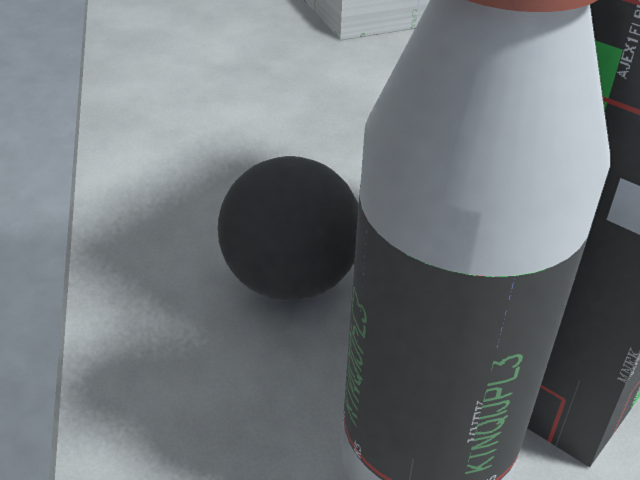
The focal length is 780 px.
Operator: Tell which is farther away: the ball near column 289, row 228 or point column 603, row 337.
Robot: The ball near column 289, row 228.
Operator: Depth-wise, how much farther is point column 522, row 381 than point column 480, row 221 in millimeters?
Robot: 33 millimeters.
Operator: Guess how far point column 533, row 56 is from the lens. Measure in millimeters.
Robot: 128 millimeters.
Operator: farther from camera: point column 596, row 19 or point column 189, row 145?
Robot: Point column 189, row 145.
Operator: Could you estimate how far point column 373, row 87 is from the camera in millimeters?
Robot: 386 millimeters.
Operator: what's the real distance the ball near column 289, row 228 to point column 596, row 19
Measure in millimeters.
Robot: 111 millimeters.
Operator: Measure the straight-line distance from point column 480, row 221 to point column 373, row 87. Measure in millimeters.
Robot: 257 millimeters.
